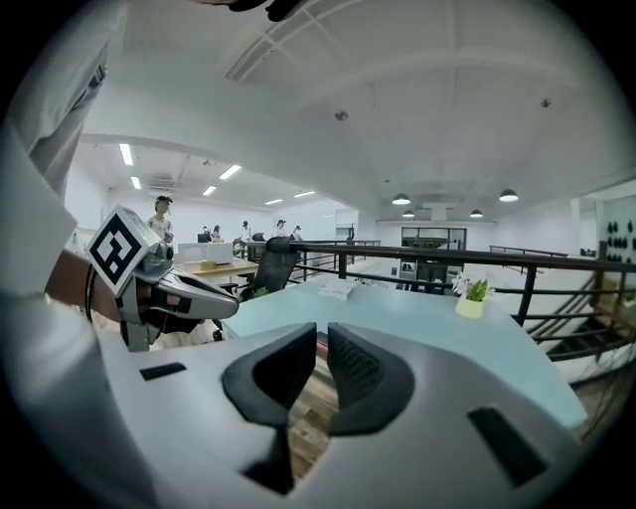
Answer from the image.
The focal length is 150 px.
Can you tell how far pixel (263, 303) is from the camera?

About 66.3 centimeters.

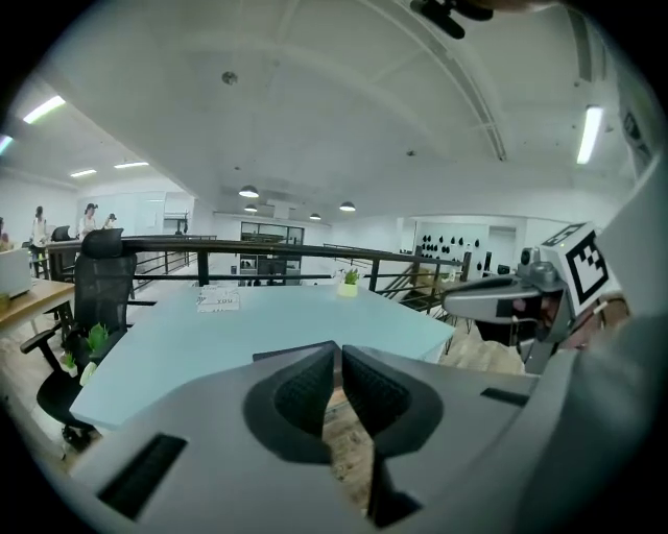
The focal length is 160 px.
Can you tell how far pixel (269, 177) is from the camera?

About 440.0 centimeters.

